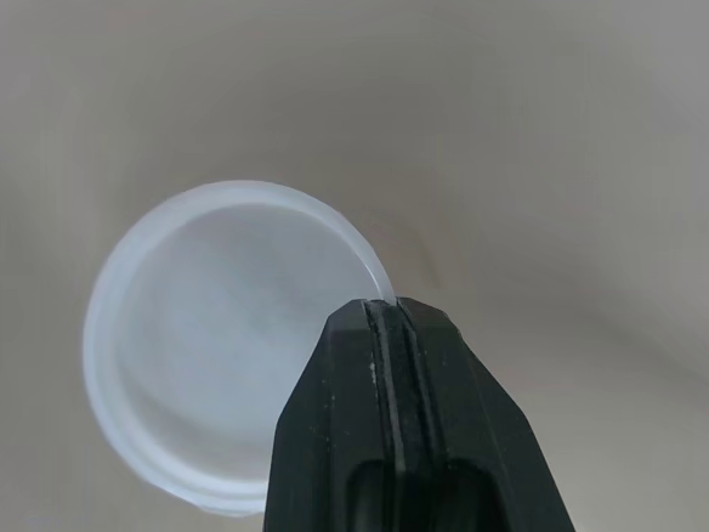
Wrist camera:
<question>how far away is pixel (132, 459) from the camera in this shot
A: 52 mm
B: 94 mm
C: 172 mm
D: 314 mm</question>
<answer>B</answer>
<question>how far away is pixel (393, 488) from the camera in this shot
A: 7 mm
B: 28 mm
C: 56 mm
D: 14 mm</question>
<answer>C</answer>
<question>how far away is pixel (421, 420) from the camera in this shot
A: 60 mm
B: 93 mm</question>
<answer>A</answer>
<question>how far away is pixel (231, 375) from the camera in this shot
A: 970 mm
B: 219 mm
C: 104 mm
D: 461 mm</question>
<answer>C</answer>
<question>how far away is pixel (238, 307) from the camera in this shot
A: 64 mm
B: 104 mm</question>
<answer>B</answer>
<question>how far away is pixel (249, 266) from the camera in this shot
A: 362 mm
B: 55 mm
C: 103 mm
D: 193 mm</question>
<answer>C</answer>
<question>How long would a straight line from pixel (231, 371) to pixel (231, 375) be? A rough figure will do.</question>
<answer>1 mm</answer>
